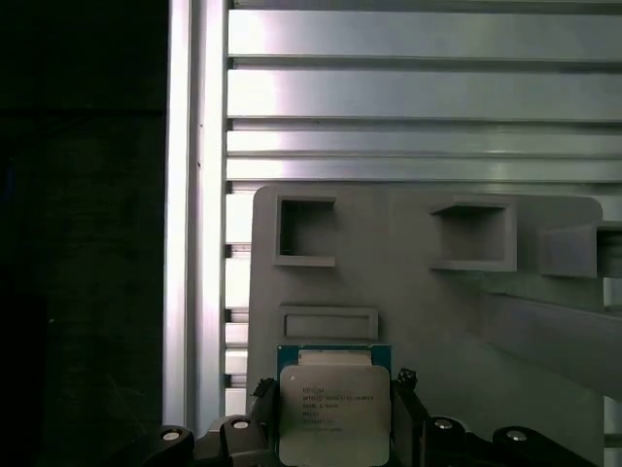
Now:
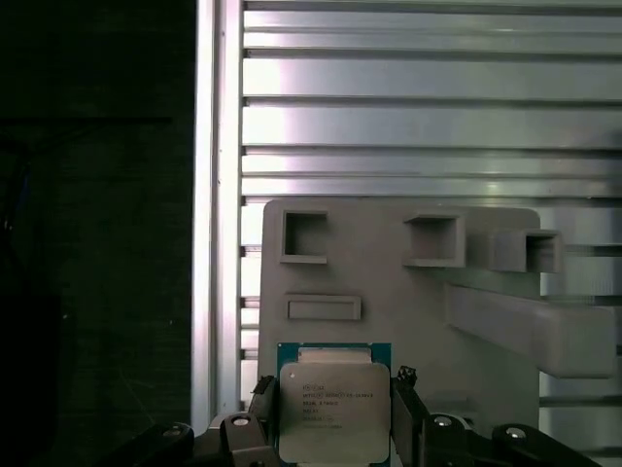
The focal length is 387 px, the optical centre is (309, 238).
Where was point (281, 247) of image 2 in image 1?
[275, 245]
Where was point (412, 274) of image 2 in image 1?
[440, 280]
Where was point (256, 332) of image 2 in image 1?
[244, 352]
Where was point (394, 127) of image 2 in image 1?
[416, 96]
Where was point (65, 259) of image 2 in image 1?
[51, 260]
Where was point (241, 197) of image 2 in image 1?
[226, 183]
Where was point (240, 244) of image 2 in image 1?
[225, 242]
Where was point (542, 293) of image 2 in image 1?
[606, 303]
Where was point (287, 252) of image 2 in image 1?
[283, 252]
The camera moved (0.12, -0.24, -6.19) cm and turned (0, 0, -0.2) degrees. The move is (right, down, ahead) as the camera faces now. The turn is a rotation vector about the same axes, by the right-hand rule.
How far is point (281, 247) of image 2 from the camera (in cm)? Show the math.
Match in image 1: (275, 245)
Lens distortion: small
Without the rotation = (275, 245) rotated by (0, 0, 0.2) degrees = (275, 245)
Shift in x = 275 - 281 = -6 px, too small to triangulate
Depth by eye ≈ 25.7 cm
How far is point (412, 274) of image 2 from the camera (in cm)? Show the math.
Match in image 1: (440, 280)
Lens distortion: small
Without the rotation = (440, 280) rotated by (0, 0, 0.2) degrees = (440, 280)
Shift in x = 440 - 412 = 28 px
Pixels from centre = 440 - 309 = 131 px
Depth = (focal length * move right - pixels from centre * move ahead) / shift = (387 * 0.12 - 131 * (-6.19)) / 28 = (46.44 - (-810.89)) / 28 = 857.33 / 28 = 30.6 cm
